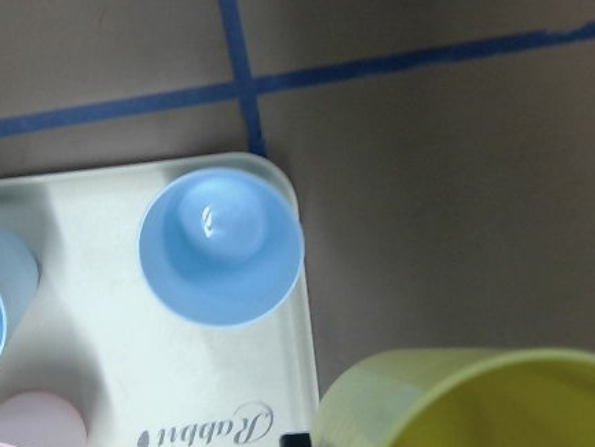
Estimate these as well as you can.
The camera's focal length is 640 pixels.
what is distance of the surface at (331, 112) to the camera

approx. 37.0 centimetres

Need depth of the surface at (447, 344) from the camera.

approx. 40.5 centimetres

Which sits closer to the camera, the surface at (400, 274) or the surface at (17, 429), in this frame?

the surface at (17, 429)

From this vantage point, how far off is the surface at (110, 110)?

approx. 35.5 centimetres

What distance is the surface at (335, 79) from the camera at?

approx. 36.7 centimetres

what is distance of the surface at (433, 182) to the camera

approx. 38.4 centimetres

